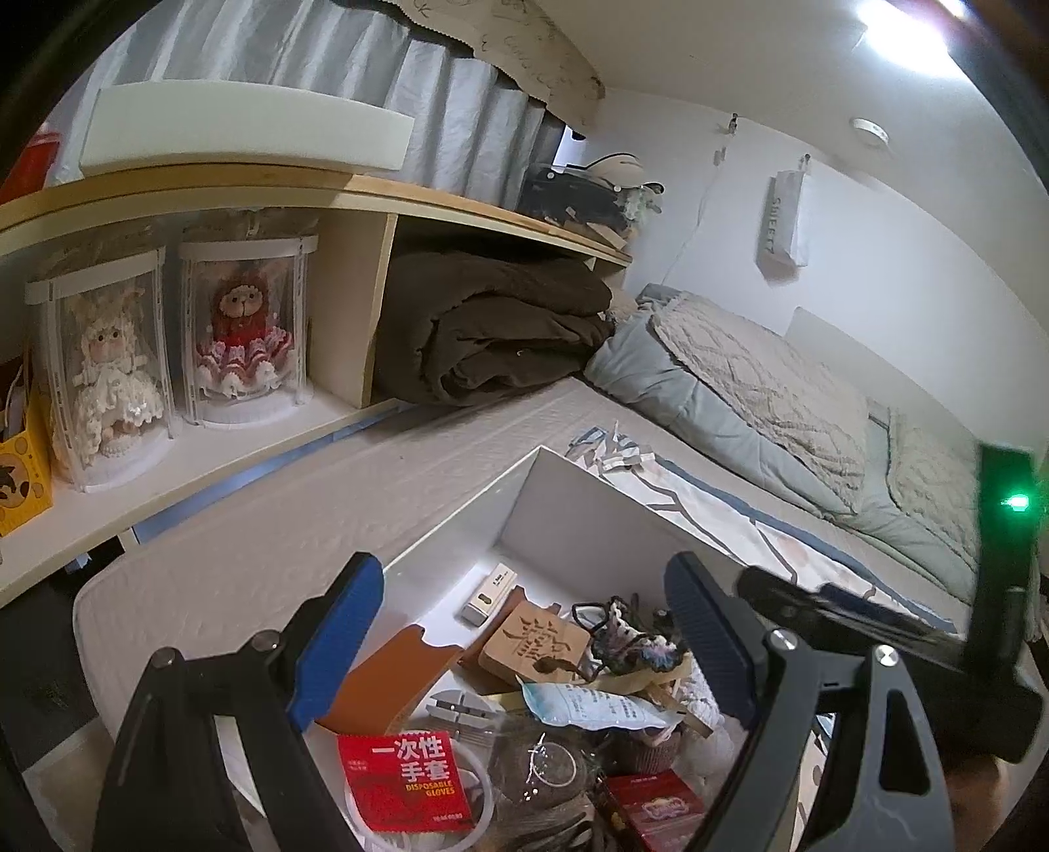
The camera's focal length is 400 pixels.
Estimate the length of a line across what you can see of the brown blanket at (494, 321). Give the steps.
True size: about 19.3 cm
Edges: (489, 400), (498, 260)
Size in the image = sqrt((498 - 489)^2 + (400 - 260)^2) = 140 px
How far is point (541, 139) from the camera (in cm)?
97.2
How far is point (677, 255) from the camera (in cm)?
111.3
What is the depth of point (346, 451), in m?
0.454
